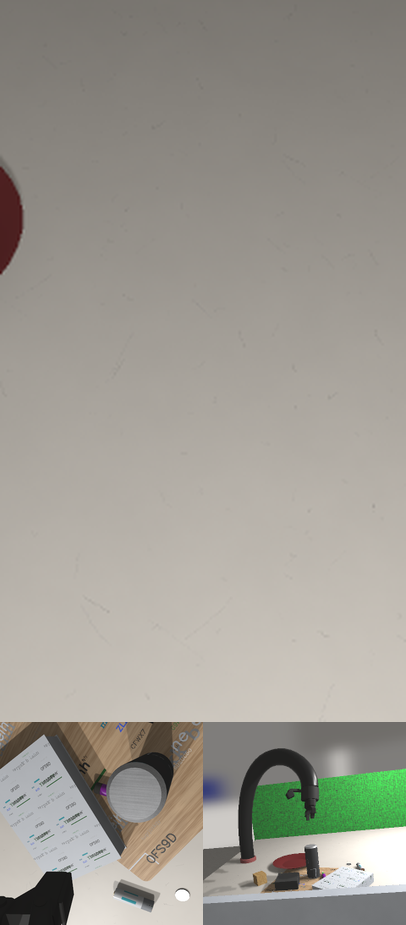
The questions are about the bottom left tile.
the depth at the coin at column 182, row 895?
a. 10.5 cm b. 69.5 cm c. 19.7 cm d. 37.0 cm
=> d.
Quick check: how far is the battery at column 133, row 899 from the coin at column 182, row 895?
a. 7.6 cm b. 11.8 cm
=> a.
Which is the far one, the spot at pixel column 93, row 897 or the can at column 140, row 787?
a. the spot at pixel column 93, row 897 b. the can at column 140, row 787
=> a.
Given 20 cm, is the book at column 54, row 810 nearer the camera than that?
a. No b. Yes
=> a.
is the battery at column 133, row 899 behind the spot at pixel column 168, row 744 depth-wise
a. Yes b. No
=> a.
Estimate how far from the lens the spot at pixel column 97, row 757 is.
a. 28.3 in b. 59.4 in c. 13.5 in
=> c.
